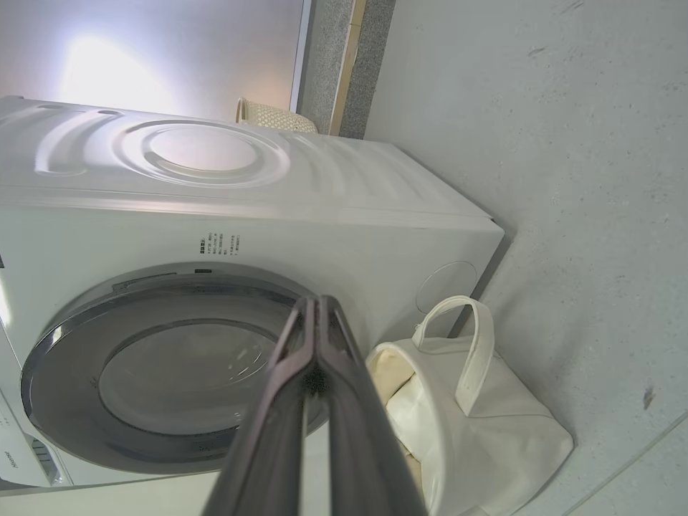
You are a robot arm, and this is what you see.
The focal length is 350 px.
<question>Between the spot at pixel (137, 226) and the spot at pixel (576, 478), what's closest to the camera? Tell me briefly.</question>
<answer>The spot at pixel (137, 226), it seems.</answer>
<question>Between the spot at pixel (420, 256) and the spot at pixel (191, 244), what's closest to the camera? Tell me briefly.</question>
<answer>The spot at pixel (191, 244), it seems.</answer>
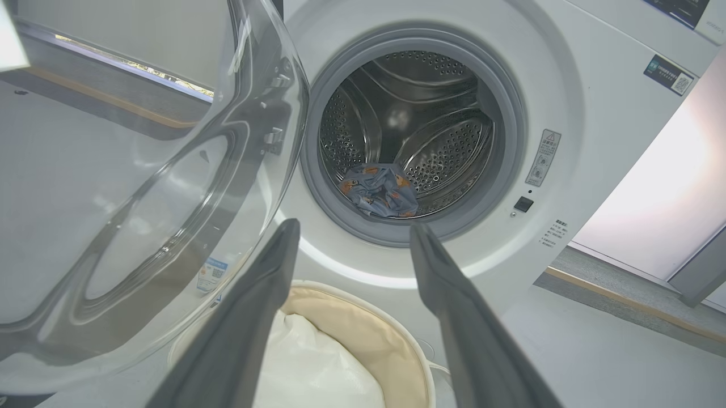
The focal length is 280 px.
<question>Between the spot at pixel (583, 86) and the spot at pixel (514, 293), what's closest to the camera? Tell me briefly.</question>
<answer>The spot at pixel (583, 86), it seems.</answer>
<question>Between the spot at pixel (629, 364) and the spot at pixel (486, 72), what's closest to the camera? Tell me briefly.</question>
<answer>The spot at pixel (486, 72), it seems.</answer>
